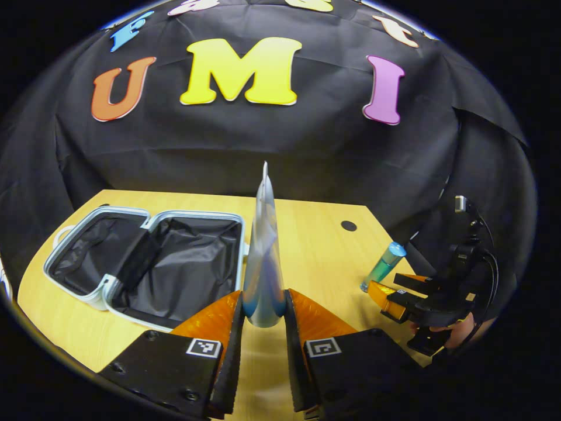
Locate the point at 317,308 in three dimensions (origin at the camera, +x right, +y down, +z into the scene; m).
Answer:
(0.026, 0.073, 0.106)

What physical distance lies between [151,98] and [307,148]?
0.554 m

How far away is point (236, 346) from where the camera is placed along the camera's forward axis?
0.066 metres

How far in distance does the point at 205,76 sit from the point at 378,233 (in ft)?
2.536

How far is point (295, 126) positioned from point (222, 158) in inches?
10.03

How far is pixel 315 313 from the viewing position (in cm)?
9.9

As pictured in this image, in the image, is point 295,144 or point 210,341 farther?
point 295,144

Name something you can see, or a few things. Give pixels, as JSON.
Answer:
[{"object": "soft tube", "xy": [262, 257]}]

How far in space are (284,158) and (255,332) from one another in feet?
1.739

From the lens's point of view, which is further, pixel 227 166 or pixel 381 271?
pixel 227 166

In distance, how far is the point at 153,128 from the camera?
0.452 metres

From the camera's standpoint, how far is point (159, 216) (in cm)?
35.9

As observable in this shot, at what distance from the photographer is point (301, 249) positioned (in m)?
0.448

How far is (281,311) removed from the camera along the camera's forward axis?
111 mm

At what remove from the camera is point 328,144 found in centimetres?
54.1

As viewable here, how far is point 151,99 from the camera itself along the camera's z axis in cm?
38.0

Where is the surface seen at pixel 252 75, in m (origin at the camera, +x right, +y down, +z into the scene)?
(-0.071, -0.439, 0.392)

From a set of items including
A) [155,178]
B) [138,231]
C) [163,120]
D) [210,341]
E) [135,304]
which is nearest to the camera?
[210,341]
